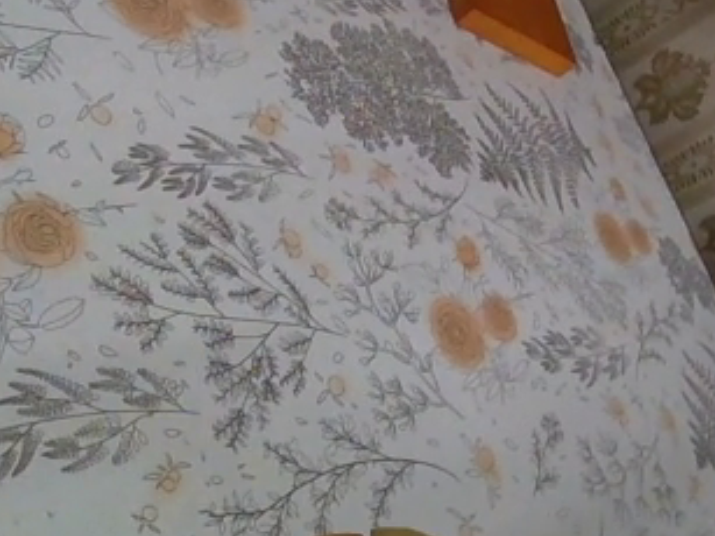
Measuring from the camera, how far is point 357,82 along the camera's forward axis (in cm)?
49.8

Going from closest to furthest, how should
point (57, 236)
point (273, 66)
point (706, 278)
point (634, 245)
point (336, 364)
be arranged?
point (57, 236) → point (336, 364) → point (273, 66) → point (634, 245) → point (706, 278)

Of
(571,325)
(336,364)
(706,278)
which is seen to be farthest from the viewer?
(706,278)

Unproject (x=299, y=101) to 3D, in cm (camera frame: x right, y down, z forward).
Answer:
(-2.9, -8.4, 45.7)

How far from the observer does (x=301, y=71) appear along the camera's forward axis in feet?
1.54

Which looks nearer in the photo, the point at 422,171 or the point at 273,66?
the point at 273,66

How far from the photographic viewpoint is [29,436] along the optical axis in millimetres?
288

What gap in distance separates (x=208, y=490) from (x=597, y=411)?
0.28 metres

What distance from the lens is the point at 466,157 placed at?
1.784ft

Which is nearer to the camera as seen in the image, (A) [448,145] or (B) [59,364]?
(B) [59,364]

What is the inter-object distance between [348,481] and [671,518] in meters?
0.25

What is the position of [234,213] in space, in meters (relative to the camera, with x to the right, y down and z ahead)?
(-0.053, -0.024, 0.391)

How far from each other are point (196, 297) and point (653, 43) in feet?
1.95

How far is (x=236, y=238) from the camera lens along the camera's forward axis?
386 millimetres

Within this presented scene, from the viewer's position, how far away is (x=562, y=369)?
1.698 feet

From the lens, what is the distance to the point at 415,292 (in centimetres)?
45.5

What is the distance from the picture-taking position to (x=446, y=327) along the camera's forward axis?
1.511 feet

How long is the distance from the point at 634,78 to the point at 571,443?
444 mm

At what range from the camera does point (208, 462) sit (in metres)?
0.33

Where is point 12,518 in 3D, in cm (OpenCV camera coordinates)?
(-10.4, 7.5, 27.4)

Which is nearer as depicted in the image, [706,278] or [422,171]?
[422,171]

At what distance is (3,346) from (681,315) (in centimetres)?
50.4

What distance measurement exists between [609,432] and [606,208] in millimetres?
187
